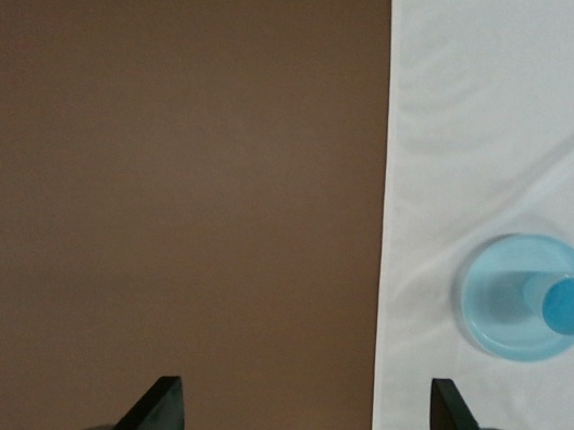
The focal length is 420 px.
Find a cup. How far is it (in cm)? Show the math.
Pixel: (572, 306)
Edges: (562, 274), (562, 334)
Size in the image = 334 - 274 = 60 px
Real size ≈ 7.6 cm
Depth = focal length · real size / size in the image = 420 · 7.6 / 60 = 53.2 cm
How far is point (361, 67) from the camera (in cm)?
57.7
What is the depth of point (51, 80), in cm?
61.0
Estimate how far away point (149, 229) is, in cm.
62.8
